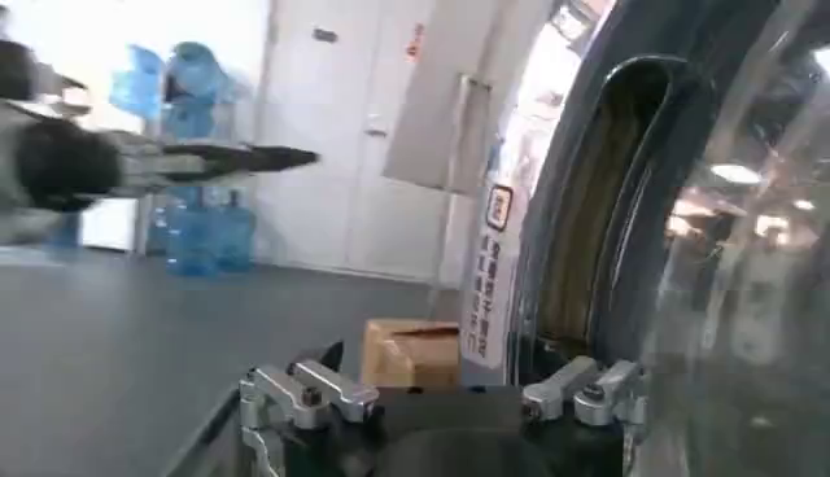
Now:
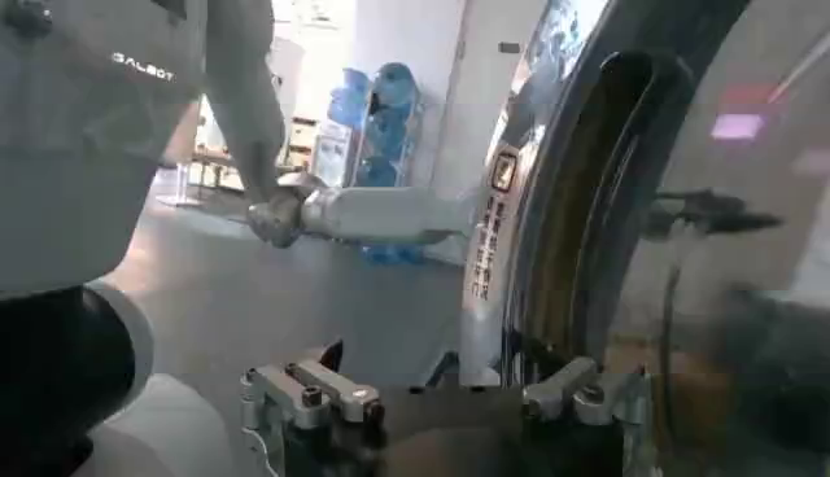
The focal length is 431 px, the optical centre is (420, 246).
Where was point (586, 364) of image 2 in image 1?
on the gripper
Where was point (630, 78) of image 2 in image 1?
moved
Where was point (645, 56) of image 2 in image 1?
moved
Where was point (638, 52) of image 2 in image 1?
moved
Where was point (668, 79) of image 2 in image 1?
moved
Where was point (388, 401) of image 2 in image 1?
on the gripper
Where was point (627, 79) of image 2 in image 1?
moved
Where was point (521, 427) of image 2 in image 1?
on the gripper
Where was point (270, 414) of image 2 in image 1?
on the gripper
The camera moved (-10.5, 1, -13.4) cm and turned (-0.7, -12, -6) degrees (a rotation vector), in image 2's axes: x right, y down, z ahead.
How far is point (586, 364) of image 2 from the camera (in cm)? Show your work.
Same point in image 1: it moves with the camera, so can't triangulate
Estimated depth ~ 14.8 cm
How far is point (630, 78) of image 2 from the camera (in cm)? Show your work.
Same point in image 1: it moved, so can't triangulate
Estimated depth ~ 16.3 cm
